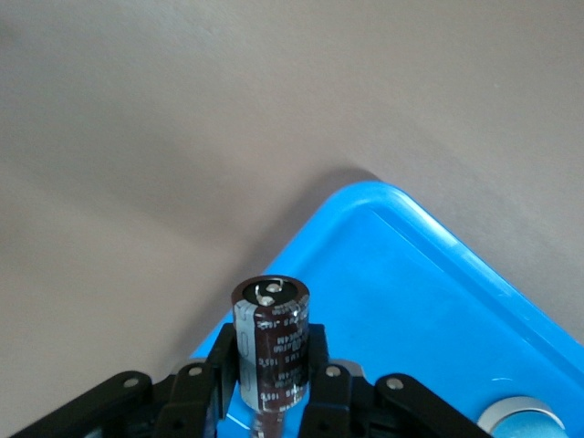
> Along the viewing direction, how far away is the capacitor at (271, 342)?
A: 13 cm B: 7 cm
A
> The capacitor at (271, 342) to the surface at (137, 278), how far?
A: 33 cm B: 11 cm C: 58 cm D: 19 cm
D
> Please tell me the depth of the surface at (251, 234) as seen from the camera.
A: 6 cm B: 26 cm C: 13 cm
B
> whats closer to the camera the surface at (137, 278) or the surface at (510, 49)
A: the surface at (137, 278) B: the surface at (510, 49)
B
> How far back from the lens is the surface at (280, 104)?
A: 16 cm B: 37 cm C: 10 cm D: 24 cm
D
